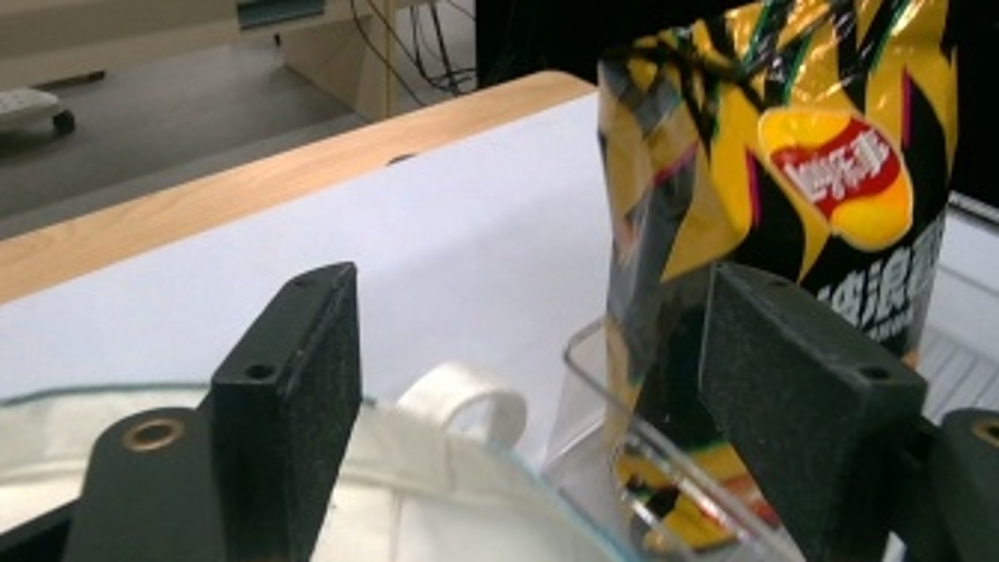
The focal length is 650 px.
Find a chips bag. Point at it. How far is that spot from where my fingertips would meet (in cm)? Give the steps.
Where the fingertips would meet: at (519, 316), depth ≈ 11.4 cm
Chips bag: at (780, 114), depth ≈ 19.5 cm
Forward = object depth − fingertip depth = 19.5 − 11.4 = 8.1 cm
Right of the fingertips ≈ 8.6 cm
Down from the fingertips ≈ -5.6 cm
Straight-line distance = √(forward² + right² + down²) = √(8.1² + 8.6² + (-5.6)²) = 13.1 cm
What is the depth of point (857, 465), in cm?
7.0
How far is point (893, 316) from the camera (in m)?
0.216
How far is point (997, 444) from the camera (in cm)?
6.1
